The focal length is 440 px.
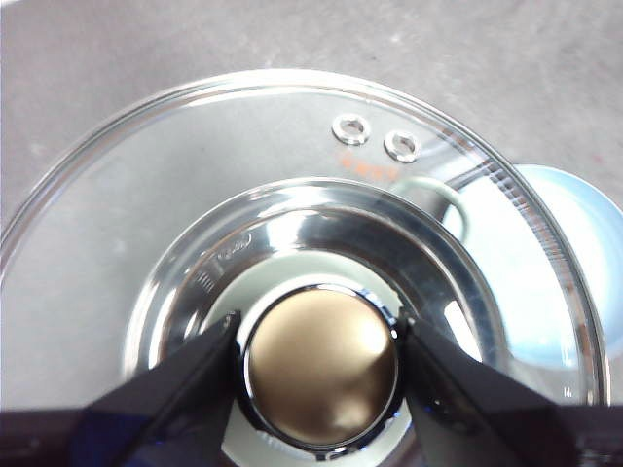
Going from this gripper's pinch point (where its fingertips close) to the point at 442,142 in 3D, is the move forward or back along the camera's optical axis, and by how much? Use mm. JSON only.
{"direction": "forward", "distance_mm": 62}

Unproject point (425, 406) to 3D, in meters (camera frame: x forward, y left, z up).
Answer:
(0.100, -0.024, -0.039)

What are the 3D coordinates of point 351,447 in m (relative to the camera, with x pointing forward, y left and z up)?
(0.102, -0.008, -0.049)

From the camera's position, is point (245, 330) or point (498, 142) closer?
point (245, 330)

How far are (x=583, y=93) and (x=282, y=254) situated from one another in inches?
20.72

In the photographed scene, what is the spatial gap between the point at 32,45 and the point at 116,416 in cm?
59.8

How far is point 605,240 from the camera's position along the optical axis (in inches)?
17.81

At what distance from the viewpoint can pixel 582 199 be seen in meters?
0.461

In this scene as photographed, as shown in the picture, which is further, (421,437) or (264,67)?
(264,67)

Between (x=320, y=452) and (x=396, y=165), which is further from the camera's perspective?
(x=396, y=165)

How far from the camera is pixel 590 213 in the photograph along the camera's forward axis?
0.459 m

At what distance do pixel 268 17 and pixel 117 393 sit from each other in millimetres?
544

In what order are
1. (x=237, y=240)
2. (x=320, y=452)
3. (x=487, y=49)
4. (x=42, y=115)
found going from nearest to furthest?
(x=320, y=452) < (x=237, y=240) < (x=42, y=115) < (x=487, y=49)

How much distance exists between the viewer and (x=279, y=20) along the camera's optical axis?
539 millimetres

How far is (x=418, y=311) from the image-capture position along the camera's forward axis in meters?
0.188

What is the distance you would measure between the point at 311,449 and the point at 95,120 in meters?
0.485

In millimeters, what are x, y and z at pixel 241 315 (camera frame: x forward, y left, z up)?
(124, 22, -23)

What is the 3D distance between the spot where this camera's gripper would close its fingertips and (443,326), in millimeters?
75

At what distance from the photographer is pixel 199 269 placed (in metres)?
0.186

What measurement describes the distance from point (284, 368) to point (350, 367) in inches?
0.62

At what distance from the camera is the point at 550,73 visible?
0.529 meters

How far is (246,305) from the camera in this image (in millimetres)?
129

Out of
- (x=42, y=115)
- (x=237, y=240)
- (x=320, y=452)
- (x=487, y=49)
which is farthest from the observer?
(x=487, y=49)

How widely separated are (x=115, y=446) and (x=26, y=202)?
5.67 inches

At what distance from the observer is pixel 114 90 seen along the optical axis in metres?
0.497

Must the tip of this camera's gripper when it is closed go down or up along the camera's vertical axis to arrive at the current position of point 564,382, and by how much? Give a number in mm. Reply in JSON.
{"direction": "down", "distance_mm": 31}

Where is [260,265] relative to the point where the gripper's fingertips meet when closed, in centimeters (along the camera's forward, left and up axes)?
(1.0, 1.9, 1.7)
